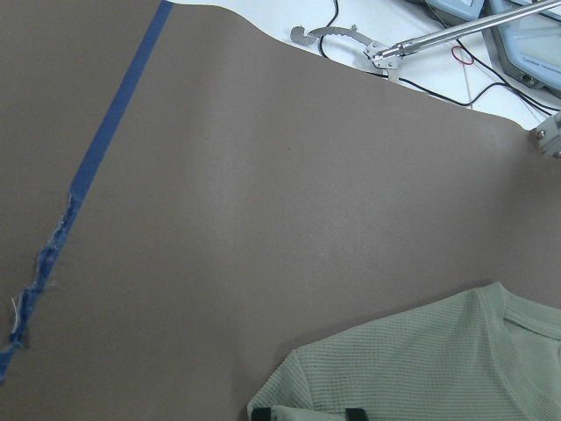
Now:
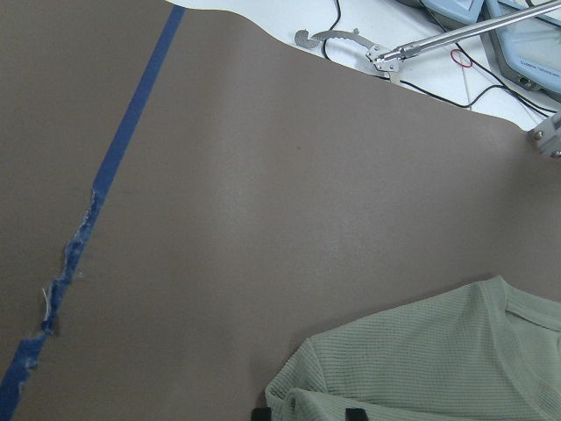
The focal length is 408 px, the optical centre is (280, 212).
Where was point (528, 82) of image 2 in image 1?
[530, 79]
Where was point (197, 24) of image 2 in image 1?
[185, 20]
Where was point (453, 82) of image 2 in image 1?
[454, 79]
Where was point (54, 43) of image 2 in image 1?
[34, 39]
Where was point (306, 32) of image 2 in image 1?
[302, 28]
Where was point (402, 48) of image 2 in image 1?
[401, 45]
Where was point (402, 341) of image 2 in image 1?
[395, 352]
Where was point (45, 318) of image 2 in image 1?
[13, 330]
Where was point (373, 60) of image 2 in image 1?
[371, 57]
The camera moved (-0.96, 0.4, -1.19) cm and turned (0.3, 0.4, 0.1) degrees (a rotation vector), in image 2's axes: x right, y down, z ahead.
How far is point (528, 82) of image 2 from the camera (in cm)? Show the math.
Same point in image 1: (530, 79)
Lens distortion: small
With the camera's turn undone = (530, 79) rotated by (-0.3, -0.4, -0.1) degrees = (525, 81)
Parallax in x = 525 − 528 = -3 px, too small to triangulate
Depth ≈ 67.8 cm
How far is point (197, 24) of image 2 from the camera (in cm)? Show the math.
Same point in image 1: (185, 20)
Lens distortion: small
With the camera's turn undone = (185, 20) rotated by (-0.3, -0.4, -0.1) degrees = (182, 22)
Parallax in x = 182 − 197 = -15 px
Pixels from centre = 182 − 280 = -98 px
Depth = (focal length × move right − pixels from centre × move ahead) ÷ parallax = (408 × (-0.96) − (-98) × (-1.19)) ÷ (-15) = (-391.68 − 116.62) ÷ (-15) = -508.3 ÷ (-15) = 33.9 cm
